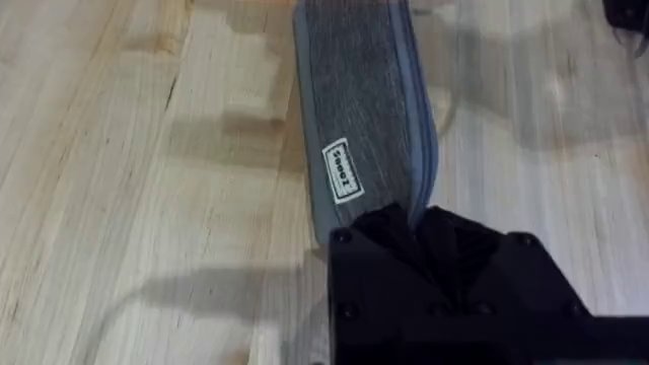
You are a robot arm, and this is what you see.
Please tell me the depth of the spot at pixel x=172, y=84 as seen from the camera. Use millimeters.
It's roughly 285 millimeters from the lens.
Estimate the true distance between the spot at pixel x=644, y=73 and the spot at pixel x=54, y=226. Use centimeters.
About 49.9 centimeters apart.
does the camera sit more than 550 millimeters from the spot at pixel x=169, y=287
No.
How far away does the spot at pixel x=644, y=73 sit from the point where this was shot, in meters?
About 0.338 meters.
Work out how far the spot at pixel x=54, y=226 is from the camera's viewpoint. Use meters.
The spot at pixel x=54, y=226 sits about 0.244 meters away.
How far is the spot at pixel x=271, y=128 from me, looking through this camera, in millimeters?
Depth: 282 millimeters.
